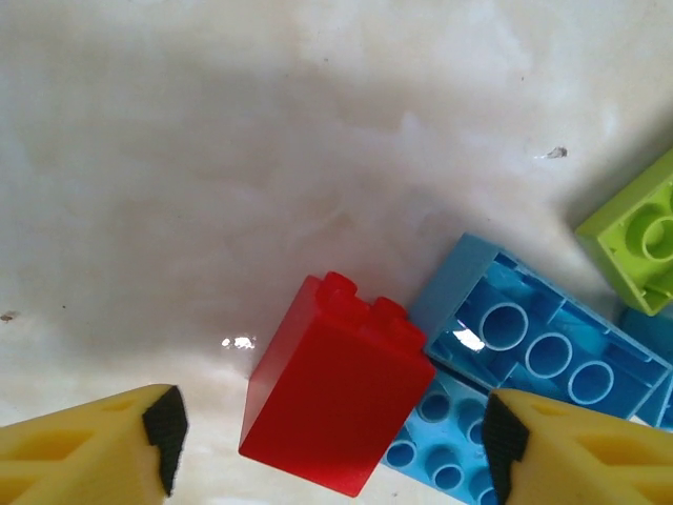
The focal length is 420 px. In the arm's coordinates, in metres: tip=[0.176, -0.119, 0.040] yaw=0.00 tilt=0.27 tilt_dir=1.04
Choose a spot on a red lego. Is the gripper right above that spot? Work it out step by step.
Red lego: at (337, 395)
Spot straight below the gripper: (332, 404)
Offset right in the picture ≈ 0.002 m
Offset up in the picture ≈ 0.002 m
Picture right, in the arm's axes = (cos(yaw), sin(yaw)) = (cos(0.00), sin(0.00)) = (1.000, 0.000)
Picture up, in the arm's axes = (-sin(yaw), cos(yaw)) = (0.000, 1.000)
Move = offset right × picture right + offset up × picture up = 0.002 × (1.000, 0.000) + 0.002 × (0.000, 1.000) = (0.002, 0.002) m
Target = tip + move = (0.176, -0.119) + (0.002, 0.002) = (0.178, -0.117) m
Distance to move = √(0.002² + 0.002²) = 0.003 m
Lined up (within 0.02 m)? 0.003 < 0.02, so yes
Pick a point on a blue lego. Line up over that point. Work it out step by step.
Blue lego: at (536, 336)
Spot straight below the gripper: (332, 404)
Offset right in the picture ≈ 0.054 m
Offset up in the picture ≈ 0.011 m
Picture right, in the arm's axes = (cos(yaw), sin(yaw)) = (cos(0.00), sin(0.00)) = (1.000, 0.000)
Picture up, in the arm's axes = (-sin(yaw), cos(yaw)) = (0.000, 1.000)
Move = offset right × picture right + offset up × picture up = 0.054 × (1.000, 0.000) + 0.011 × (0.000, 1.000) = (0.054, 0.011) m
Target = tip + move = (0.176, -0.119) + (0.054, 0.011) = (0.230, -0.108) m
Distance to move = √(0.054² + 0.011²) = 0.055 m
Lined up to begin with (within 0.02 m)? 0.055 ≥ 0.02, so no
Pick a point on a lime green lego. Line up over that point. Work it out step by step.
Lime green lego: at (636, 236)
Spot straight below the gripper: (332, 404)
Offset right in the picture ≈ 0.088 m
Offset up in the picture ≈ 0.034 m
Picture right, in the arm's axes = (cos(yaw), sin(yaw)) = (cos(0.00), sin(0.00)) = (1.000, 0.000)
Picture up, in the arm's axes = (-sin(yaw), cos(yaw)) = (0.000, 1.000)
Move = offset right × picture right + offset up × picture up = 0.088 × (1.000, 0.000) + 0.034 × (0.000, 1.000) = (0.088, 0.034) m
Target = tip + move = (0.176, -0.119) + (0.088, 0.034) = (0.264, -0.085) m
Distance to move = √(0.088² + 0.034²) = 0.094 m
Lined up to begin with (within 0.02 m)? 0.094 ≥ 0.02, so no
